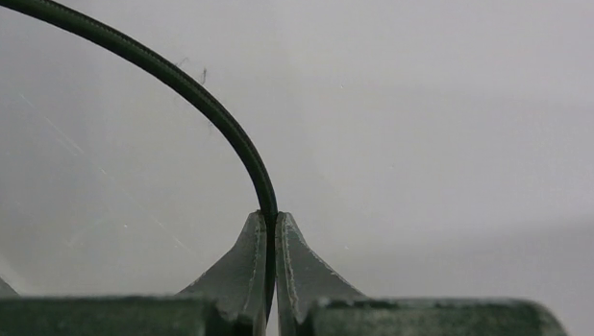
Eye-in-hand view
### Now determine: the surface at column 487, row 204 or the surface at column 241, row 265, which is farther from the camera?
the surface at column 487, row 204

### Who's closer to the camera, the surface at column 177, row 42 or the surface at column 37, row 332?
the surface at column 37, row 332

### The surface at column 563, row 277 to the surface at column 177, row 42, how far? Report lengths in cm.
55.0 cm

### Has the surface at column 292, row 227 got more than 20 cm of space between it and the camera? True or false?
false

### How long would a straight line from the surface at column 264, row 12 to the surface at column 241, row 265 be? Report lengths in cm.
43.8 cm

